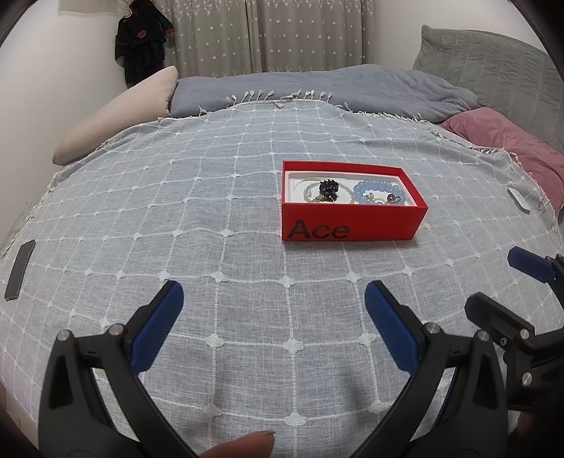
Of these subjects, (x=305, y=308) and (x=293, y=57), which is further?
(x=293, y=57)

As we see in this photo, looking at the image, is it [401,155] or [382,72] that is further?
[382,72]

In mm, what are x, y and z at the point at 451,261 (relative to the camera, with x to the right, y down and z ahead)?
(237, 53, 212)

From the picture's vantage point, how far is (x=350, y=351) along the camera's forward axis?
0.526ft

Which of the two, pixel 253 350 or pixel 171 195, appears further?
pixel 171 195

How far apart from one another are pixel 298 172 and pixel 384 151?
28.2cm

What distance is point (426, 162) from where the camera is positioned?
0.401 metres

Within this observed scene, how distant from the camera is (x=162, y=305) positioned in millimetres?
77

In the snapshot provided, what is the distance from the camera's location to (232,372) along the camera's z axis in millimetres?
152

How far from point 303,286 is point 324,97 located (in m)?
0.686

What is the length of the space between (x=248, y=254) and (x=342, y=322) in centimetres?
12.8

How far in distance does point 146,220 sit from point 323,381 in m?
0.316

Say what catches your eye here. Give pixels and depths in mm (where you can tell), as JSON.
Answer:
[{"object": "flat dark phone", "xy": [19, 270]}, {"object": "pink pillow", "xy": [508, 141]}, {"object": "grey woven coverlet", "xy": [212, 218], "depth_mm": 294}, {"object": "beige pillow", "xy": [116, 123], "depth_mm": 594}, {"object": "red box", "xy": [353, 226], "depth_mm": 236}, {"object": "soft blue-grey blanket", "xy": [317, 88], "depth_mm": 706}]

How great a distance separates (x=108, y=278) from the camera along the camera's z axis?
0.220 m

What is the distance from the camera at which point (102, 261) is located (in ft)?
0.789

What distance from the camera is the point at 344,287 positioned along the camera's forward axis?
0.210 meters

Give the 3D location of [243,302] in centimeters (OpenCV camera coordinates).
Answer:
(-2.9, 8.0, 20.3)

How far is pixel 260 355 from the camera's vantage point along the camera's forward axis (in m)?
0.163
